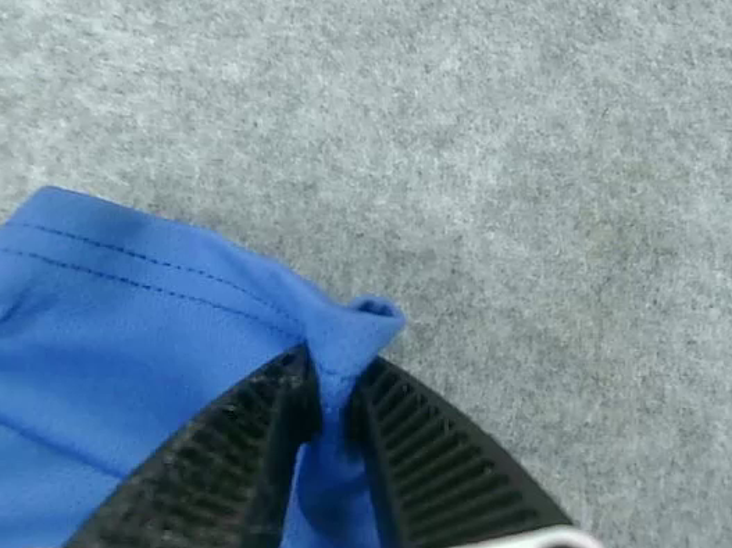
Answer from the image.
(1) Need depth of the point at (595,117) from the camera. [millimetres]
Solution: 194
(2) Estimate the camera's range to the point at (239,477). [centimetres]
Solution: 9.5
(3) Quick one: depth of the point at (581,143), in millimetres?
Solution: 191
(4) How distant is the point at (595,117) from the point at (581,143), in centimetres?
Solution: 1.0
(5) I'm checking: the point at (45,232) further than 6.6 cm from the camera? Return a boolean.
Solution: True
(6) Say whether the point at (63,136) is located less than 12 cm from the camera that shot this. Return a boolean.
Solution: False
